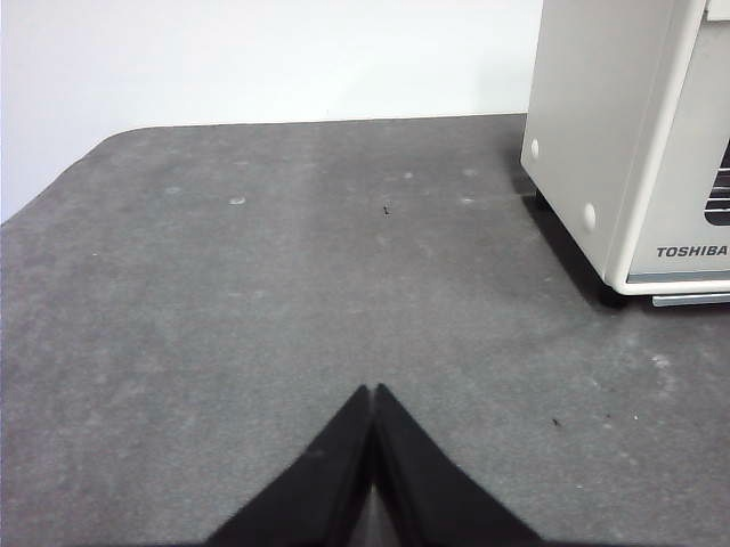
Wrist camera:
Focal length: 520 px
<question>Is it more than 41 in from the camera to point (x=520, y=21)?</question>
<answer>no</answer>
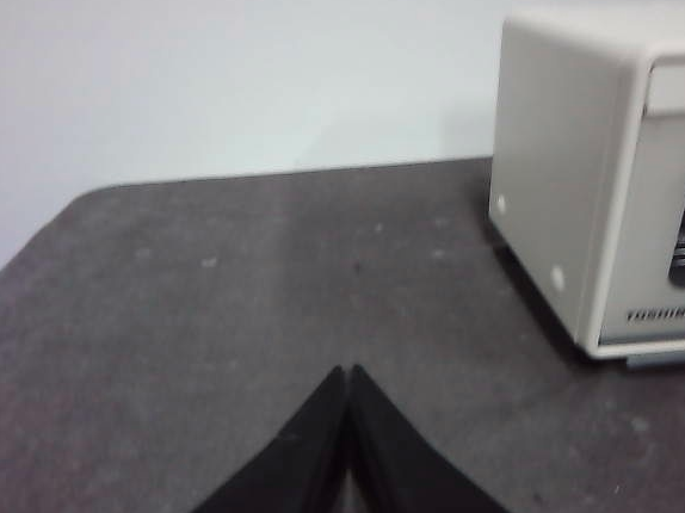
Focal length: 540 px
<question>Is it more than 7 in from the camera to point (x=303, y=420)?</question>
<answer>no</answer>
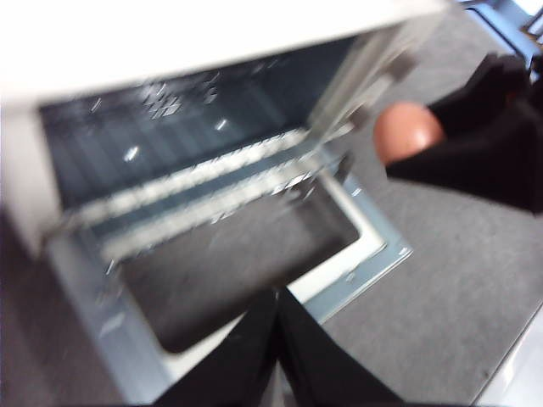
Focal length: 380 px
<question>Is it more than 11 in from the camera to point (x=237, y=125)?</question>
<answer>yes</answer>
